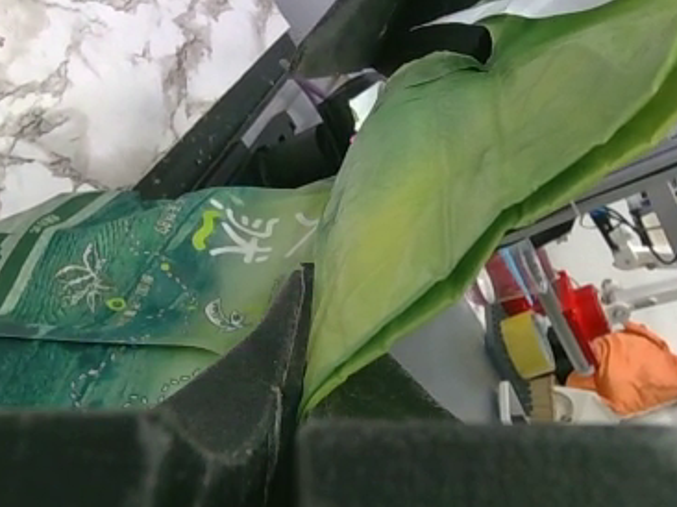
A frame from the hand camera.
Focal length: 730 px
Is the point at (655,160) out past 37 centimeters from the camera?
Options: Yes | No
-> Yes
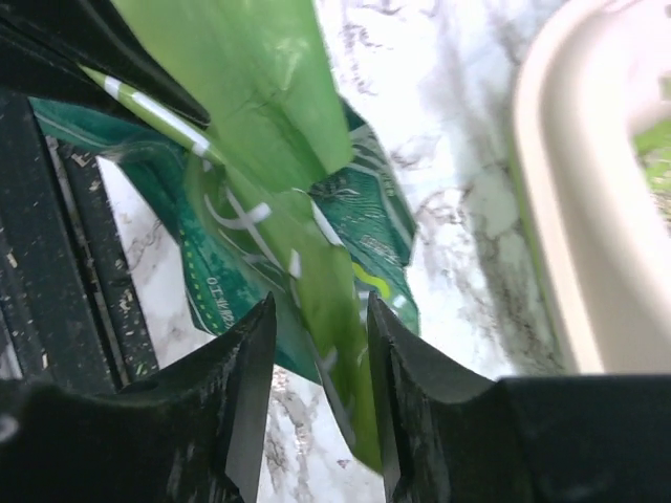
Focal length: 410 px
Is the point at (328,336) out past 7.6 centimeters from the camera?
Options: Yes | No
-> Yes
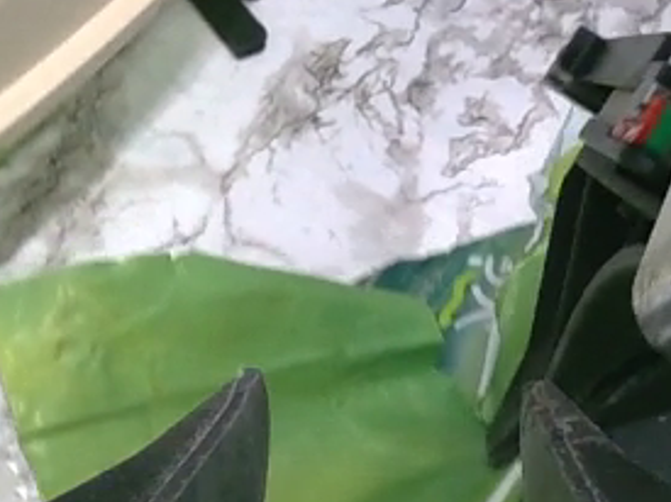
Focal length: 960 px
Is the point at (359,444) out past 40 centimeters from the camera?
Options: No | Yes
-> No
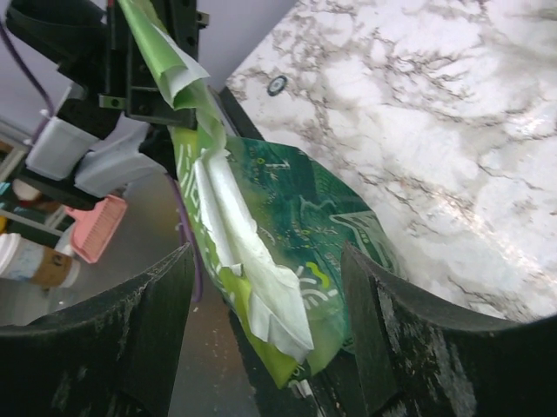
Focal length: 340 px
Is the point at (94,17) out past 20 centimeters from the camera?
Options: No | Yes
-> Yes
